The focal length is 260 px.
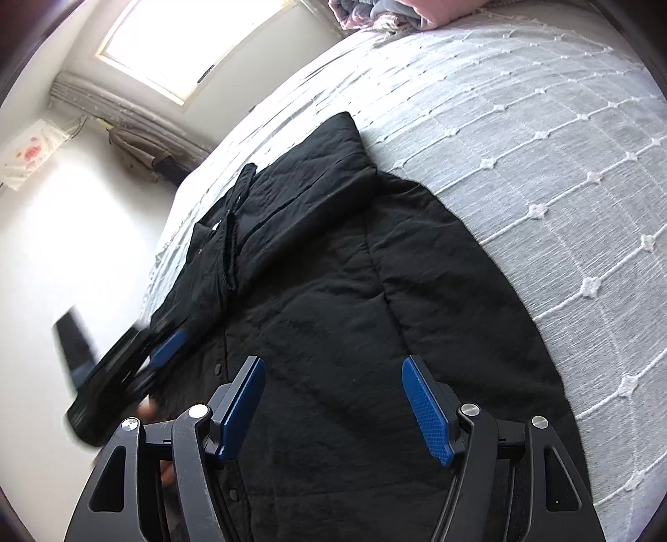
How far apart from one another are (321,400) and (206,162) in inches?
56.61

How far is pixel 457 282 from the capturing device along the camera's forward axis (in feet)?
0.501

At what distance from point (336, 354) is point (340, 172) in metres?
0.181

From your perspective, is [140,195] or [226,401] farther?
[140,195]

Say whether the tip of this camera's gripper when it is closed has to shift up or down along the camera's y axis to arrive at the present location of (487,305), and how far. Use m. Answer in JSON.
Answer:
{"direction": "up", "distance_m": 0.029}

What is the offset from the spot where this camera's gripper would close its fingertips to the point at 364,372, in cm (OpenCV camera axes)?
(1.9, 1.8, 4.3)

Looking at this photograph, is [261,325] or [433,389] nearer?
[433,389]

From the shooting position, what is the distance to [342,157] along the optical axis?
0.261 m

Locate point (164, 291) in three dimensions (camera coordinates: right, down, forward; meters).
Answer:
(-0.522, -0.007, 0.668)

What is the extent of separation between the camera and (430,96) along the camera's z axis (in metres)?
0.269

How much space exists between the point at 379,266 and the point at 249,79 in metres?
2.397

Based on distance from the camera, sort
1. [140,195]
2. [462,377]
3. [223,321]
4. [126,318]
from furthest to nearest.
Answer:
[140,195] > [126,318] > [223,321] > [462,377]

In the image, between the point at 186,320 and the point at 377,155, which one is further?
the point at 186,320

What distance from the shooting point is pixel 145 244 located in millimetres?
1607

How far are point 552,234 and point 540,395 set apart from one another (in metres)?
0.114

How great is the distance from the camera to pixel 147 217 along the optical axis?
1669mm

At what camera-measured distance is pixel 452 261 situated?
0.159 m

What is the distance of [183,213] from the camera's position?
943 millimetres

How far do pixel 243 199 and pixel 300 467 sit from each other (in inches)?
17.03

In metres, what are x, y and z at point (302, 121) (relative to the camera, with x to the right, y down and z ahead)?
(-0.079, -0.405, 0.509)

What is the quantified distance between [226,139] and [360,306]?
52.97 inches

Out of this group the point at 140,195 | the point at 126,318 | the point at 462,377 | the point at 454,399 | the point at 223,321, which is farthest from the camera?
the point at 140,195

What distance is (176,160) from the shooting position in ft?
5.847

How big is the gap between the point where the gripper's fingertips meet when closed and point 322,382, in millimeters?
73

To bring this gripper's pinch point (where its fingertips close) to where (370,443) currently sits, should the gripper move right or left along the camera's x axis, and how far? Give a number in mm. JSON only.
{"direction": "right", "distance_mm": 22}

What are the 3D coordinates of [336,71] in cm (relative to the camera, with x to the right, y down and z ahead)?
(0.3, -66.3, 56.1)

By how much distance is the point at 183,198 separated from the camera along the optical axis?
1.126 meters
